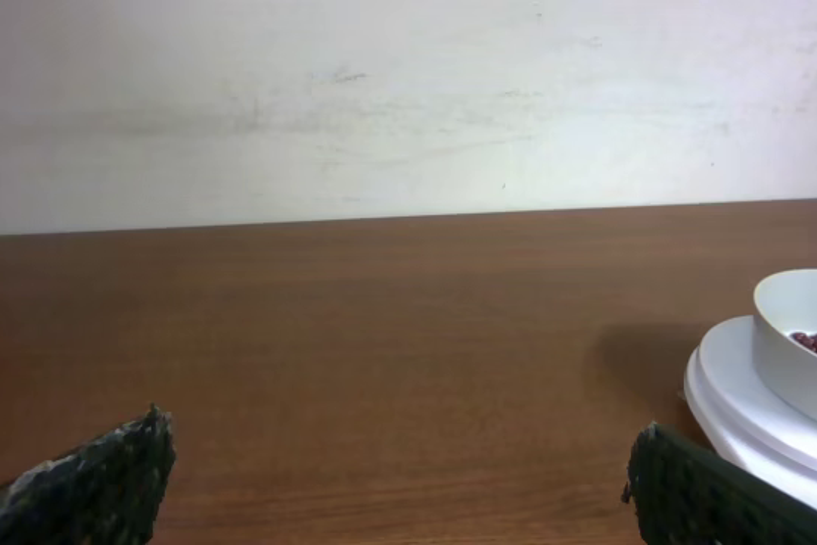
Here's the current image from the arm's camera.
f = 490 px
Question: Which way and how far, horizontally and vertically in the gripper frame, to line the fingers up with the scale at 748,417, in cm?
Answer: Right 19.1 centimetres, then down 12.1 centimetres

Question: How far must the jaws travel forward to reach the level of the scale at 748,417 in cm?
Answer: 14.0 centimetres

